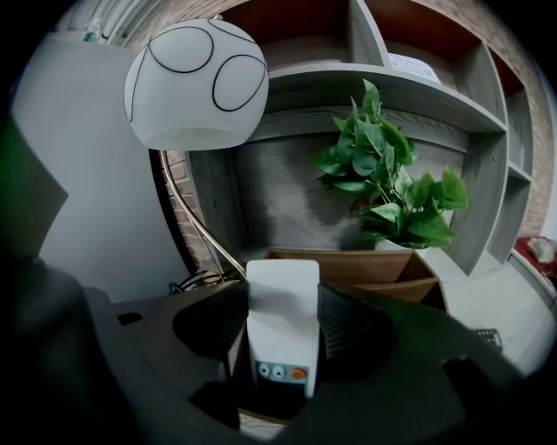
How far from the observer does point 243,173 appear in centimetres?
35.4

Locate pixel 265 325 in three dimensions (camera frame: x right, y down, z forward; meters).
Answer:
(-0.014, 0.082, 0.084)

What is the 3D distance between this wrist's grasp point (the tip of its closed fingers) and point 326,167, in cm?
19.4

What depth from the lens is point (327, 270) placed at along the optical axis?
17.3 cm

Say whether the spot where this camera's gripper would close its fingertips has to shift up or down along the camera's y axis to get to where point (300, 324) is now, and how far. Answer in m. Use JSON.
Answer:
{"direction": "down", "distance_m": 0.029}

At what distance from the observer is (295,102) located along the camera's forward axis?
0.21m

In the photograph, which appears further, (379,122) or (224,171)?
(224,171)

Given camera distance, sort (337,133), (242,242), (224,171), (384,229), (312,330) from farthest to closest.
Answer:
(242,242)
(224,171)
(337,133)
(384,229)
(312,330)

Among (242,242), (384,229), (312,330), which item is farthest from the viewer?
(242,242)

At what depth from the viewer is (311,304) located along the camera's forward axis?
8.9 cm

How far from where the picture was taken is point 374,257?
0.15m

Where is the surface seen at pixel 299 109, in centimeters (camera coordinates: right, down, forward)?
(3.5, -24.1, 23.4)

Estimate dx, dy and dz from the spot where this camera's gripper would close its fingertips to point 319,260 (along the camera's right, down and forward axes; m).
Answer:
(0.056, 0.002, 0.061)

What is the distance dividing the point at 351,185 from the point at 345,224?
0.17 m

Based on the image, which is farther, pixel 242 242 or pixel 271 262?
pixel 242 242

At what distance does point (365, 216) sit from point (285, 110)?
0.936 ft

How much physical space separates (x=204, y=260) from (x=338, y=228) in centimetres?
61.9

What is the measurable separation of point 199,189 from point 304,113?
0.28 m

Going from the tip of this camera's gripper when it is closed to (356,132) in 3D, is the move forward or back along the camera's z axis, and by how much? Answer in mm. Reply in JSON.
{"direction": "forward", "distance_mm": 23}

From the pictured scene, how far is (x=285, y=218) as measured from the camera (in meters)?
0.38

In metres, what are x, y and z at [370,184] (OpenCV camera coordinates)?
(0.151, -0.061, 0.200)

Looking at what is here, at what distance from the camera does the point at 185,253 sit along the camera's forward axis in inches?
22.86

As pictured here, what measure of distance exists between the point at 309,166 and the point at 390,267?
266 mm

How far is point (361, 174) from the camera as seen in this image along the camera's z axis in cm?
18.4

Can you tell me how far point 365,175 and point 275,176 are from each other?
0.719ft

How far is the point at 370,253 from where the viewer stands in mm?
151

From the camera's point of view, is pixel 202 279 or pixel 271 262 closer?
pixel 271 262
